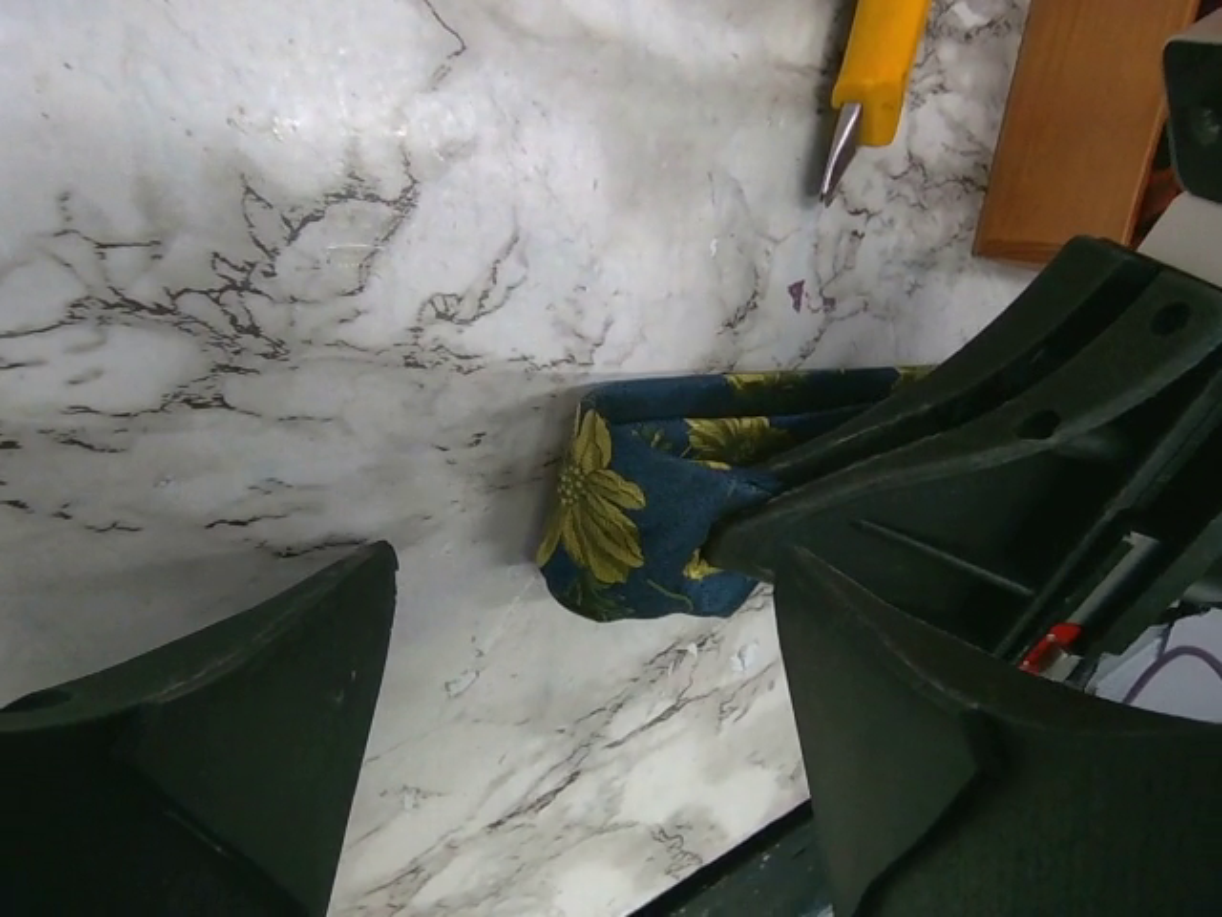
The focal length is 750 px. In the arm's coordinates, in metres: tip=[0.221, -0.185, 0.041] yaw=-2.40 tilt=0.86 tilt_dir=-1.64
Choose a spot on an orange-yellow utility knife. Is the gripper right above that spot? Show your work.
Orange-yellow utility knife: pixel (871, 86)
Where the gripper would land: (500, 517)
Gap right in the image ≈ 0.099 m
Gap up in the image ≈ 0.096 m
Image right, in the arm's axes = (cos(yaw), sin(yaw)) = (cos(-2.40), sin(-2.40)) = (-0.737, -0.675)
Image up, in the arm's axes = (-sin(yaw), cos(yaw)) = (0.675, -0.737)
Move = gap right × image right + gap up × image up = 0.099 × (-0.737, -0.675) + 0.096 × (0.675, -0.737) = (-0.008, -0.138) m
New position = tip + move = (0.221, -0.185) + (-0.008, -0.138) = (0.213, -0.323) m
Length of the move = √((-0.008)² + (-0.138)²) = 0.138 m
Lined up (within 0.02 m)? 0.138 ≥ 0.02, so no
